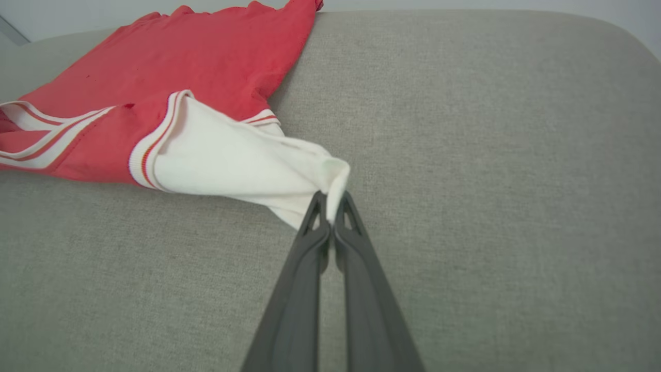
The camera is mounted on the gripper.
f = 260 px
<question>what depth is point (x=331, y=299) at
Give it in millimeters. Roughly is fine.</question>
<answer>163 millimetres</answer>
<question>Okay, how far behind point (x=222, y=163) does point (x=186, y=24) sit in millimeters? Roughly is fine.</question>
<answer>195 millimetres</answer>
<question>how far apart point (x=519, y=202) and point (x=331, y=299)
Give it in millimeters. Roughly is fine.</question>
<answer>149 millimetres</answer>
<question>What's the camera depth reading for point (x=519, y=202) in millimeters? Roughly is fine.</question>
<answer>179 millimetres</answer>
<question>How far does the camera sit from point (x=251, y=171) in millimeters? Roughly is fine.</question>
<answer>156 millimetres</answer>
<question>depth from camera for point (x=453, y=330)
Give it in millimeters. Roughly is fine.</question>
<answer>149 millimetres</answer>
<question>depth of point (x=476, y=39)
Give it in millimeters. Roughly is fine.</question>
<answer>276 millimetres</answer>
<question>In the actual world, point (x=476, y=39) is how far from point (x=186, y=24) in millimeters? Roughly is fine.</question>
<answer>381 millimetres</answer>
